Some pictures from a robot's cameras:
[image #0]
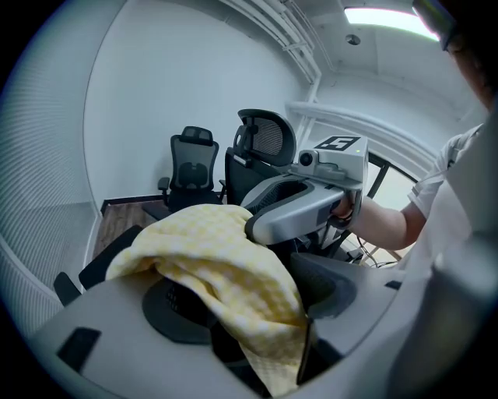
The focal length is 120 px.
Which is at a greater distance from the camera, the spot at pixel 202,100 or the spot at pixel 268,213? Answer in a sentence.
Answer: Looking at the spot at pixel 202,100 and the spot at pixel 268,213, the one further back is the spot at pixel 202,100.
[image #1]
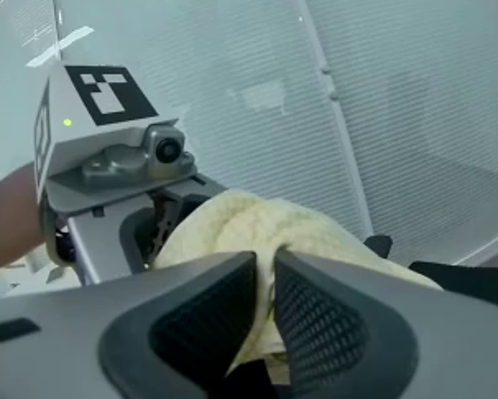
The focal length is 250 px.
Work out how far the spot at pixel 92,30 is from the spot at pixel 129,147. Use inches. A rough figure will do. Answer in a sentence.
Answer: A straight line from the spot at pixel 92,30 to the spot at pixel 129,147 would be 46 in long.
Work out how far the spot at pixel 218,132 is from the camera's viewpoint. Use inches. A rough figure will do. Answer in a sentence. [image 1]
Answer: The spot at pixel 218,132 lies at roughly 37 in from the camera.
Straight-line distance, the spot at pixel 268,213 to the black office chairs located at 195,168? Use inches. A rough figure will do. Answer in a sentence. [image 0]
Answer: The 3D distance between the spot at pixel 268,213 and the black office chairs located at 195,168 comes to 50 in.
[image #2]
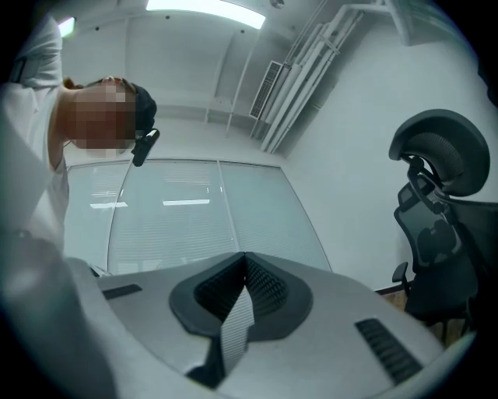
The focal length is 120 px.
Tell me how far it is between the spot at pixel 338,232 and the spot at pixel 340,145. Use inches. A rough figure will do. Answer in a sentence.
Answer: Taking depth into account, the spot at pixel 338,232 and the spot at pixel 340,145 are 44 in apart.
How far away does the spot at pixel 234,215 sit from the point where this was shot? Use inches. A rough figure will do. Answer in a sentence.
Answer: The estimated depth of the spot at pixel 234,215 from the camera is 46 in.
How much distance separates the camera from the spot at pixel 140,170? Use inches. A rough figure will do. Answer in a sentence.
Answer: The image puts the spot at pixel 140,170 at a depth of 40 in.
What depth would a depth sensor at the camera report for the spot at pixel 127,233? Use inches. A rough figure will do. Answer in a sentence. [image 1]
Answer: The depth of the spot at pixel 127,233 is 5 in.
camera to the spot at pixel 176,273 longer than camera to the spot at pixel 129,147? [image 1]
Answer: No.
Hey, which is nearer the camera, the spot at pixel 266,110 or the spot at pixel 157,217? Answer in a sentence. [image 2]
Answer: Of the spot at pixel 266,110 and the spot at pixel 157,217, nearest the camera position is the spot at pixel 157,217.
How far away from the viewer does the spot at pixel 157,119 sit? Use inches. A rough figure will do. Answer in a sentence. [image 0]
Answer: Measured from the camera, the spot at pixel 157,119 is 38 in away.
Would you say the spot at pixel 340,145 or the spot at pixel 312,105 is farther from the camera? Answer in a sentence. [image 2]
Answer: Between the spot at pixel 340,145 and the spot at pixel 312,105, the more distant from the lens is the spot at pixel 312,105.
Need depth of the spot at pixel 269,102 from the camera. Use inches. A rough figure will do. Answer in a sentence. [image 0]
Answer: Relative to the camera, the spot at pixel 269,102 sits at a depth of 66 in.
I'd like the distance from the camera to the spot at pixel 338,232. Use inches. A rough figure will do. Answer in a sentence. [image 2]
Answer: The spot at pixel 338,232 lies at roughly 48 in from the camera.
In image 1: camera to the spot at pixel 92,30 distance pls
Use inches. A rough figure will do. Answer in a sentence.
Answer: From the look of it, the spot at pixel 92,30 is 33 in from the camera.
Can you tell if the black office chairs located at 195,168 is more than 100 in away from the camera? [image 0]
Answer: No.
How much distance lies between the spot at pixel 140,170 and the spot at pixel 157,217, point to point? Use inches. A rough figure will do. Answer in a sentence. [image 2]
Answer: distance from the spot at pixel 140,170 to the spot at pixel 157,217 is roughly 26 in
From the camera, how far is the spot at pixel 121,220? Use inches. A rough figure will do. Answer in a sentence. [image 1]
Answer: The depth of the spot at pixel 121,220 is 5 in.
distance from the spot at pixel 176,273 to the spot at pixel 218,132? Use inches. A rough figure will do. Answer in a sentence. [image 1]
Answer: The distance separating the spot at pixel 176,273 and the spot at pixel 218,132 is roughly 36 in.
